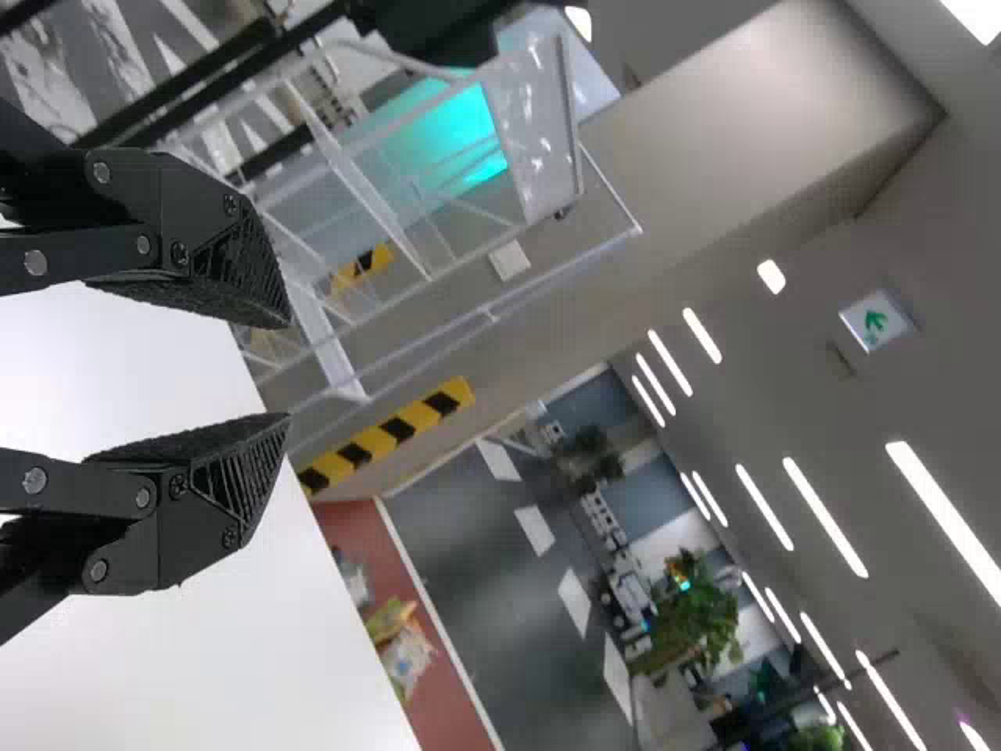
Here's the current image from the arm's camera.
Operator: Can you tell how far the green-and-white sign at x=873, y=319 is from the camera? A rough figure will do. Tell me briefly.
Robot: 287 cm from the camera.
Operator: Determine the physical width of the green-and-white sign at x=873, y=319. A rough figure will do. Tell me briefly.
Robot: Just about 25 cm.
